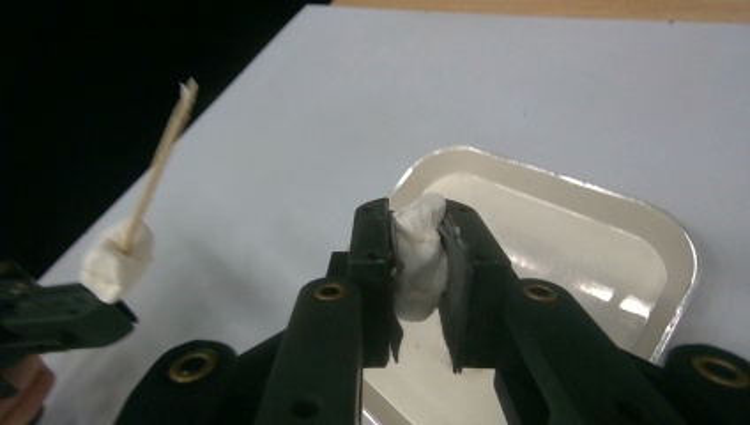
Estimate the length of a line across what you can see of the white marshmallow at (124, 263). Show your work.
Real size ≈ 1.7 cm
Opposite edges: (98, 241), (140, 277)
Size in the image = sqrt((140 - 98)^2 + (277 - 241)^2) = 55 px
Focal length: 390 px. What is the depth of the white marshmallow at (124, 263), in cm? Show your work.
Depth = focal length * real size / size in the image = 390 * 1.7 / 55 = 12.1 cm
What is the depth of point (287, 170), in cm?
32.4
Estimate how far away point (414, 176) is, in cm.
24.4
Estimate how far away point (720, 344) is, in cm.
15.1
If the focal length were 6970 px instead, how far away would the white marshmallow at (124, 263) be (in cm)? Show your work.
Depth = focal length * real size / size in the image = 6970 * 1.7 / 55 = 215.4 cm
